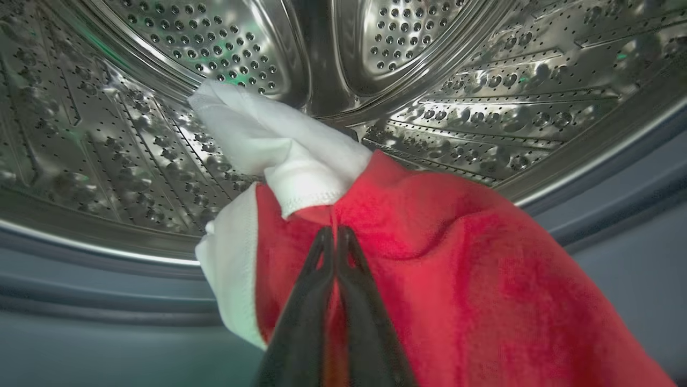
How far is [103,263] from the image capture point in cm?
13.3

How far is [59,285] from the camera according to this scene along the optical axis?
11.7 cm
